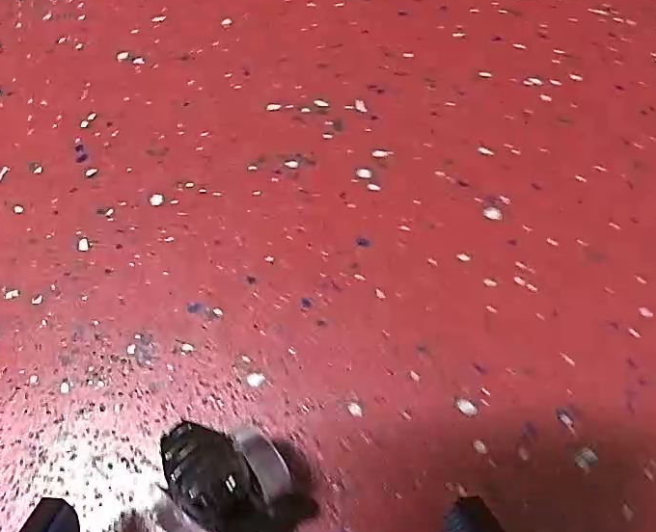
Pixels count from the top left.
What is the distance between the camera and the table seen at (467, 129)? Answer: 17.4 cm.
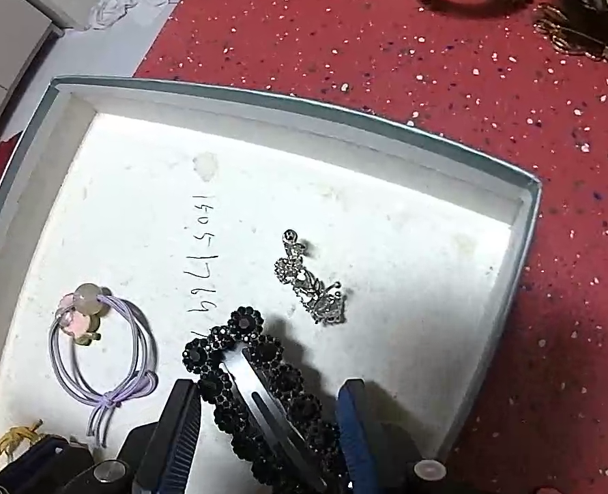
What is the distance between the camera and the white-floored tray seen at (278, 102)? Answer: 12.6 cm.
